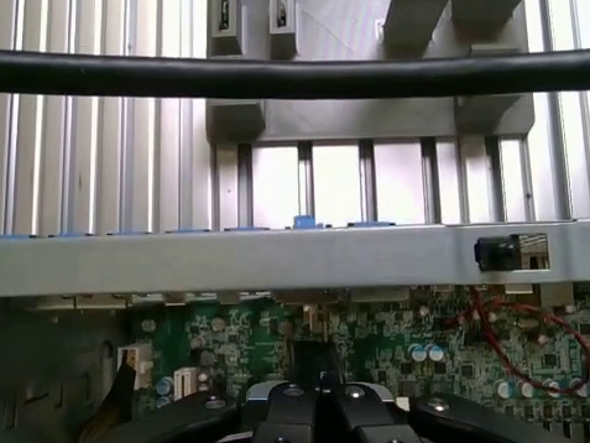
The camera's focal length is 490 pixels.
(1) Give me the depth of point column 115, row 389. Report lengths in cm. Answer in JSON.
Solution: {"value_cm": 22.3}
(2) Tell me which of point column 167, row 126 and point column 440, row 400 sits nearer to the lens. Answer in JSON.
Solution: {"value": "point column 440, row 400"}
(3) Given 41cm, is point column 318, row 22 nearer the camera than that? Answer in JSON.
Solution: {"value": true}
(4) Which object, point column 431, row 189 or point column 63, row 421, has more distance to the camera? Answer in JSON.
Solution: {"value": "point column 431, row 189"}
(5) At what distance from the camera does point column 317, row 181 appear? Report lengths in cm. Answer in JSON.
Solution: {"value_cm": 31.3}
(6) What is the Euclidean distance between point column 431, row 189 and point column 115, row 389? Report lengths in cm. Answer in JSON.
Solution: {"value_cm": 21.6}
